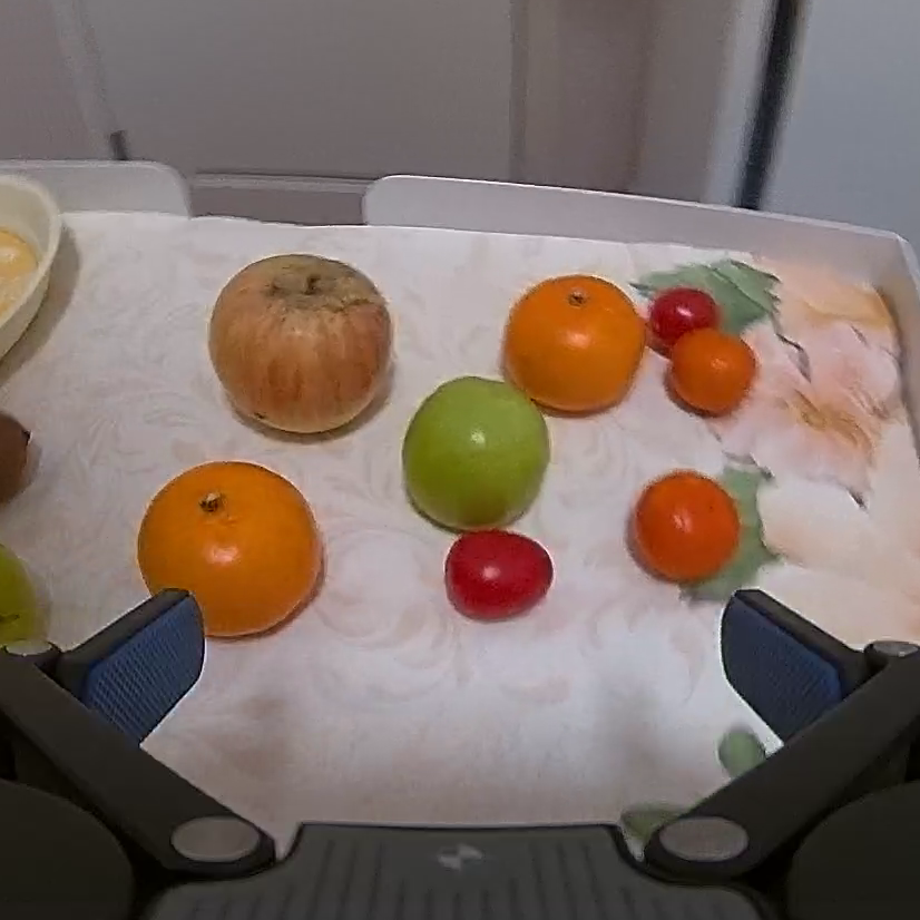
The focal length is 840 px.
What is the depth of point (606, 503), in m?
0.317
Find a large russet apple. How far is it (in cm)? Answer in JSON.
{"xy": [300, 328], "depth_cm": 30.0}
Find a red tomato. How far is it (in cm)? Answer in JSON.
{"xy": [498, 574], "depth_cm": 27.2}
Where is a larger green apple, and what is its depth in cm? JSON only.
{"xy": [479, 443], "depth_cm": 28.6}
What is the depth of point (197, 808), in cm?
6.1
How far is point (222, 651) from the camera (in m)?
0.275
